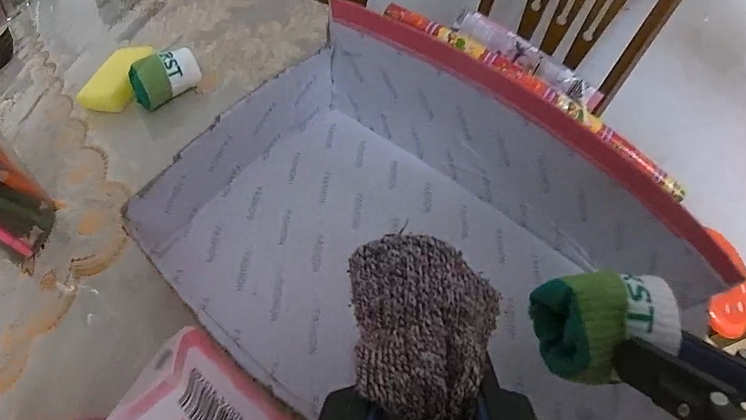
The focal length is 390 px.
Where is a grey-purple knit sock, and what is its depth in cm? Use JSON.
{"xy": [427, 315], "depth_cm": 10.5}
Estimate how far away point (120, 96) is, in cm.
22.5
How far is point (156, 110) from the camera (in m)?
0.241
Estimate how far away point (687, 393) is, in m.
0.103
